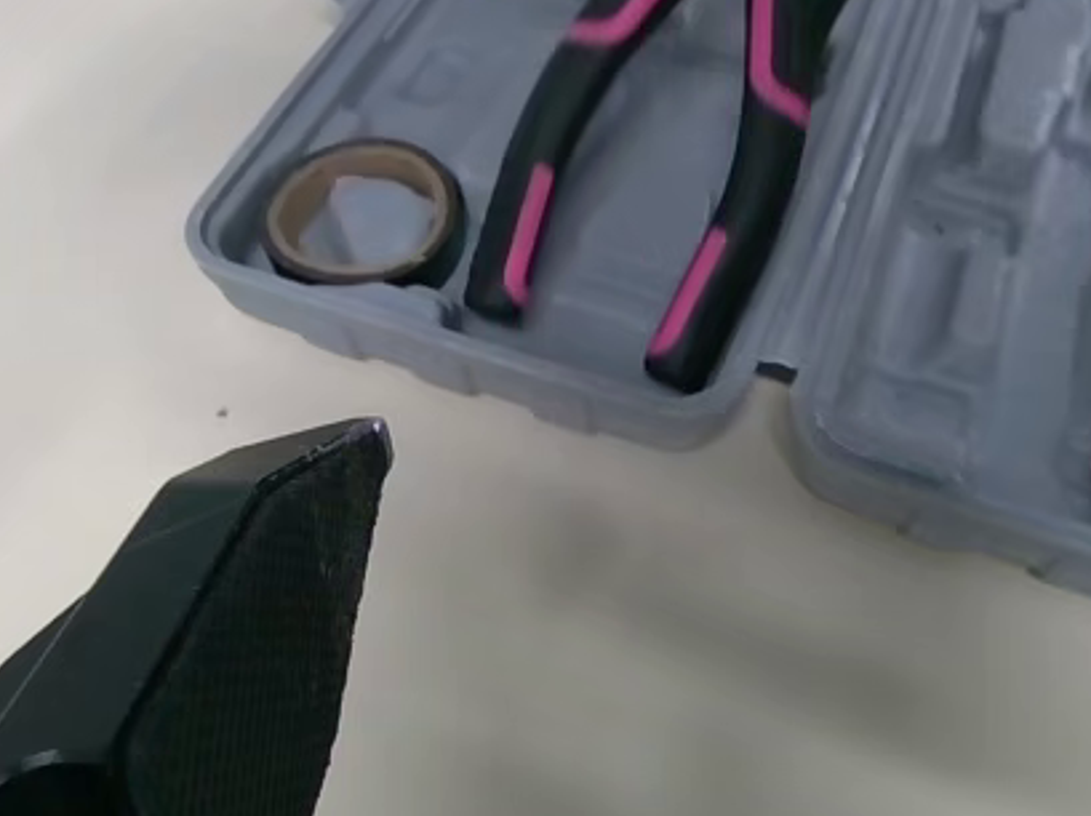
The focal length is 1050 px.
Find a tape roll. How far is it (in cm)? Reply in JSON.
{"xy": [300, 204], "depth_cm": 22.8}
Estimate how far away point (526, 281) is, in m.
0.210
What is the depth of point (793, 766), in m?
0.175
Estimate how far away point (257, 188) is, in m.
0.226
